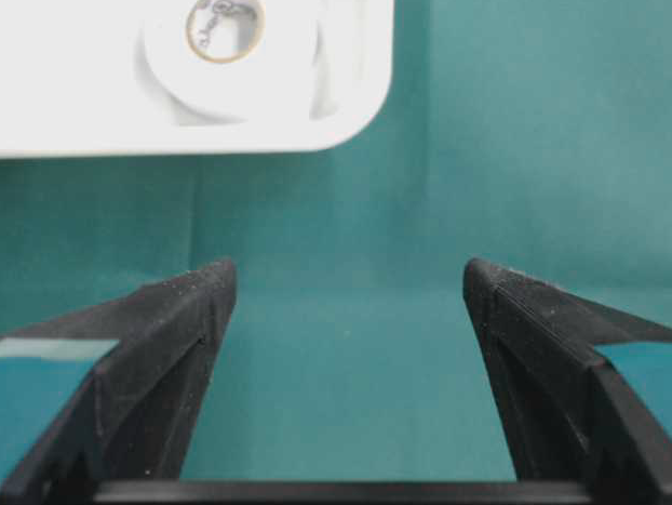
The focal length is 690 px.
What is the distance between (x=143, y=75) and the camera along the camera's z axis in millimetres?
326

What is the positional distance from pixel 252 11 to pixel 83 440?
0.257m

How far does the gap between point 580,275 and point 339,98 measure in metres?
0.127

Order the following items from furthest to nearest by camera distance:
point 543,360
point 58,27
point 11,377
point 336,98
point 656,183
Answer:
point 58,27, point 336,98, point 656,183, point 543,360, point 11,377

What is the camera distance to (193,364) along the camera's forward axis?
0.142 meters

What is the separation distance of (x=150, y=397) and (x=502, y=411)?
2.74 inches

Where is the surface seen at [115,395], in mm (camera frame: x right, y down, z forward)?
(-33, 21, 102)

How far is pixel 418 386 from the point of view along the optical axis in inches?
11.07

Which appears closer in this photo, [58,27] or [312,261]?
[312,261]

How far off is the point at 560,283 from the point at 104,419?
220mm

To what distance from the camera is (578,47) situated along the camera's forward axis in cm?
29.7

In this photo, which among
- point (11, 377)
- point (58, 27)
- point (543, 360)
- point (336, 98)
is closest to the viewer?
point (11, 377)

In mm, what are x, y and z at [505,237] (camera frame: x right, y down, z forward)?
(70, -6, 287)

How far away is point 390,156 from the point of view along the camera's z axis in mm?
301

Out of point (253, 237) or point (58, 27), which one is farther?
point (58, 27)

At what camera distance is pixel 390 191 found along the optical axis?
298 millimetres

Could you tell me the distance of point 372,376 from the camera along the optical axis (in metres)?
0.285

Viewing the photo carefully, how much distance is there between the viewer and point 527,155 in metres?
0.292

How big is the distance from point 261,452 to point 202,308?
0.160 metres

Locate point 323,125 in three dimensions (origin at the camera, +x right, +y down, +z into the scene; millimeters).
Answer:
(-5, -49, 268)

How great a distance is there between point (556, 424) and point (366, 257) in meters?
0.172

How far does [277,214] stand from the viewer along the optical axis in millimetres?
305
